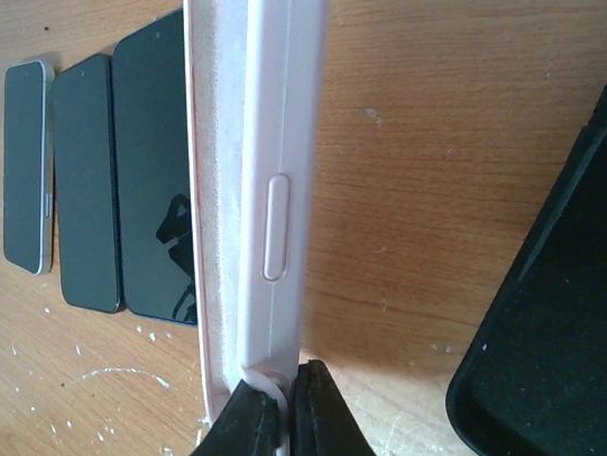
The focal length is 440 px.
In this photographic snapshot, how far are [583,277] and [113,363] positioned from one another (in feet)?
0.793

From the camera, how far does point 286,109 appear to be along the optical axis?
0.069 metres

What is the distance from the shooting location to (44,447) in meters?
0.314

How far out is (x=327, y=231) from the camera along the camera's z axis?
167 millimetres

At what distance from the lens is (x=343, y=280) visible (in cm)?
16.3

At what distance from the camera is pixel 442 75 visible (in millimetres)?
141

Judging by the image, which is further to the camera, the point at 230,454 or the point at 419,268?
the point at 419,268

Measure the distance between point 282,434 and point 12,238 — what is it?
1.067 ft

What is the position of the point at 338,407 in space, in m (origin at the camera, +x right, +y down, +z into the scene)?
(0.006, 0.029, 0.072)

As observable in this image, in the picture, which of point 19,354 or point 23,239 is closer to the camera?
point 23,239

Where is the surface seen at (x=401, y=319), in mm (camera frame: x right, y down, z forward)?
(33, 31, 151)

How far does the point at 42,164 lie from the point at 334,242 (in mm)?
226

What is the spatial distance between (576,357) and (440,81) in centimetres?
8.9

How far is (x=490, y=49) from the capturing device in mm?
132

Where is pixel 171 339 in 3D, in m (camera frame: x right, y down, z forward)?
(-0.068, 0.058, 0.224)

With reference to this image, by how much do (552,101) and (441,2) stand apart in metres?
0.047

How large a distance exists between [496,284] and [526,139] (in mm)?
43

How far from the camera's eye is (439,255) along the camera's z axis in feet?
0.469

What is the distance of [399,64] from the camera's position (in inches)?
5.86

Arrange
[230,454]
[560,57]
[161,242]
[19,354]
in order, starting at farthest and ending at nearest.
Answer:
[19,354], [161,242], [560,57], [230,454]

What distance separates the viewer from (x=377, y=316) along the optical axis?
0.512ft

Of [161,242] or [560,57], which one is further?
[161,242]

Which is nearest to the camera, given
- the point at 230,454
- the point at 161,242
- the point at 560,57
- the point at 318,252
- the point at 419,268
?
the point at 230,454
